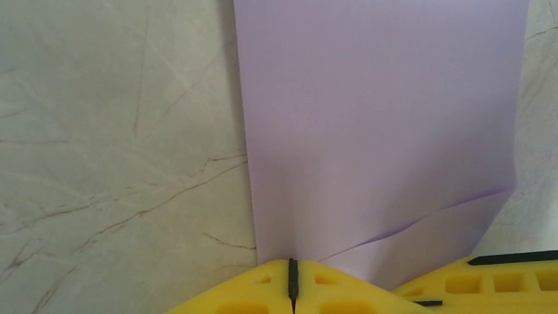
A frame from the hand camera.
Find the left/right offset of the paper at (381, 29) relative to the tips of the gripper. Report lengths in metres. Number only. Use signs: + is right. +0.022
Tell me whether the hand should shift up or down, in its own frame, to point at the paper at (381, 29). up
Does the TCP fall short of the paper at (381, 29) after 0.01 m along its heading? yes
